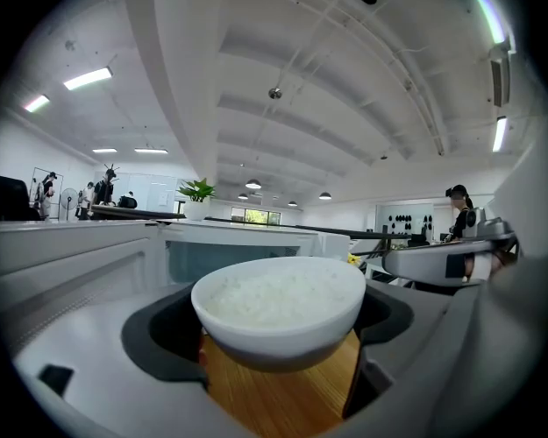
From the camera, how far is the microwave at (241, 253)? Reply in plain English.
Measured from the camera, the microwave at (241, 253) is 47.3 centimeters away.
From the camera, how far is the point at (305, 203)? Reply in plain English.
Measured from the camera, the point at (305, 203) is 623.7 centimeters away.
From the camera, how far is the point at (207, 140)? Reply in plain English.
Measured from the camera, the point at (207, 140) is 279.0 centimeters away.
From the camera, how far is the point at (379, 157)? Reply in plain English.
Measured from the camera, the point at (379, 157) is 388.7 centimeters away.
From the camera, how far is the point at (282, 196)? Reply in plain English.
Measured from the camera, the point at (282, 196) is 631.8 centimeters away.
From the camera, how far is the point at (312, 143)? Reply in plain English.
Measured from the camera, the point at (312, 143) is 389.2 centimeters away.
